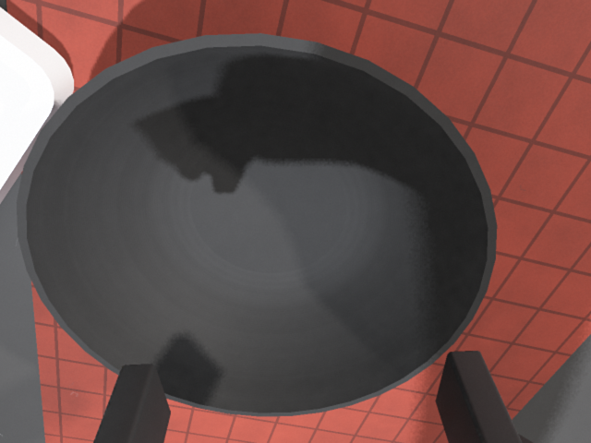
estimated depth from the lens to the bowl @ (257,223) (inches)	7.8
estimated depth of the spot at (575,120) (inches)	6.8
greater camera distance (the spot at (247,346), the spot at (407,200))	spot at (247,346)
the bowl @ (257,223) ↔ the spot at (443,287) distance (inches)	3.4
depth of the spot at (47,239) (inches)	6.1
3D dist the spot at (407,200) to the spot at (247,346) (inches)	4.2
